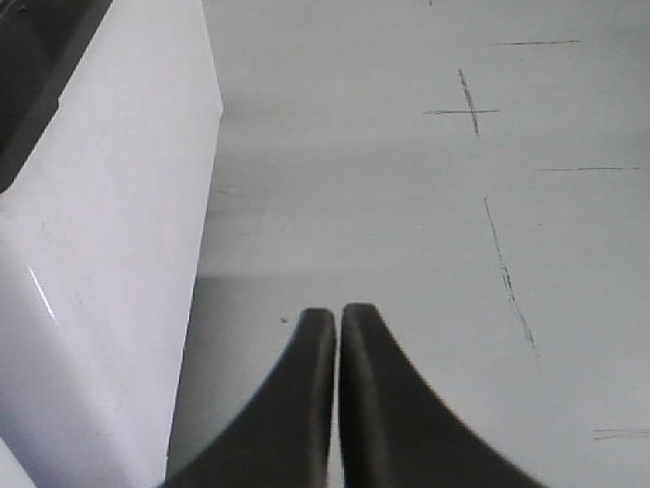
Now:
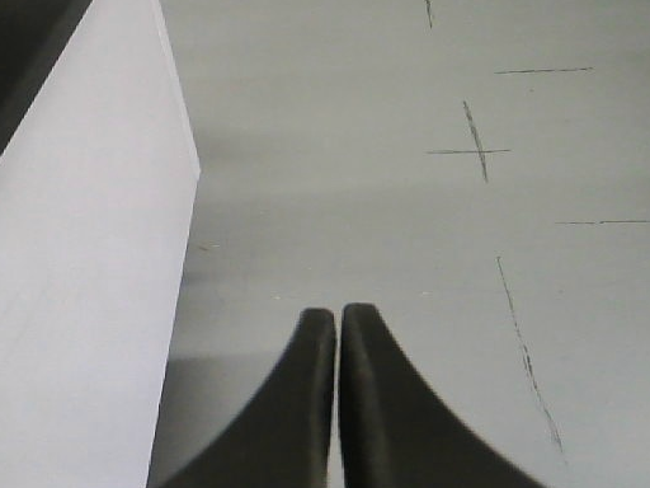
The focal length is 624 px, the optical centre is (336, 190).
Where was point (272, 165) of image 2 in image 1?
[283, 123]
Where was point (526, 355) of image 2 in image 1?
[506, 274]
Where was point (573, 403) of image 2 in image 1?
[545, 311]
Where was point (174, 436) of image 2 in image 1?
[200, 336]
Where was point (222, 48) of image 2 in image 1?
[236, 24]
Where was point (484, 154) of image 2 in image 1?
[476, 114]
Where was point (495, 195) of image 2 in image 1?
[485, 147]
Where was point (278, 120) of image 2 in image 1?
[288, 85]
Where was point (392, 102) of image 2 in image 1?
[393, 70]
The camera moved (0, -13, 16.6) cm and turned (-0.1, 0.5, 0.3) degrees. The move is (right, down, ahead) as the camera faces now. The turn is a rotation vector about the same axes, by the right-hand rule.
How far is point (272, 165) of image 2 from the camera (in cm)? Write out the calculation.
In image 1: (283, 123)
Lens distortion: small
Without the rotation = (283, 123) rotated by (0.1, -0.5, -0.3) degrees = (277, 122)
Parallax in y = 122 − 165 = -43 px
Pixels from centre = 122 − 190 = -68 px
Depth = (focal length × move down − pixels from centre × move ahead) / parallax = (624 × (-13) − (-68) × 16.6) / (-43) = (-8112 − (-1128.8)) / (-43) = -6983.2 / (-43) = 162.4 cm
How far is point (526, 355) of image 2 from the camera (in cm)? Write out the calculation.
In image 1: (506, 274)
Lens distortion: small
Without the rotation = (506, 274) rotated by (0.1, -0.5, -0.3) degrees = (501, 272)
Parallax in y = 272 − 355 = -83 px
Pixels from centre = 272 − 190 = 82 px
Depth = (focal length × move down − pixels from centre × move ahead) / parallax = (624 × (-13) − 82 × 16.6) / (-83) = (-8112 − 1361.2) / (-83) = -9473.2 / (-83) = 114.1 cm
